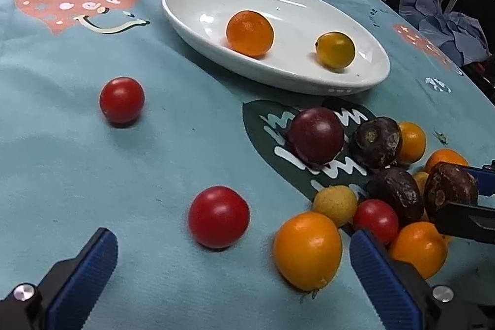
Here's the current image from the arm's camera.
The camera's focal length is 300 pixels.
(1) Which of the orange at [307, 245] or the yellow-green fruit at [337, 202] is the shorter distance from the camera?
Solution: the orange
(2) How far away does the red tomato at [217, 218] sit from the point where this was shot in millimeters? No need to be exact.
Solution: about 138mm
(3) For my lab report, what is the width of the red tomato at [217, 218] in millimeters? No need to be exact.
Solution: about 30mm
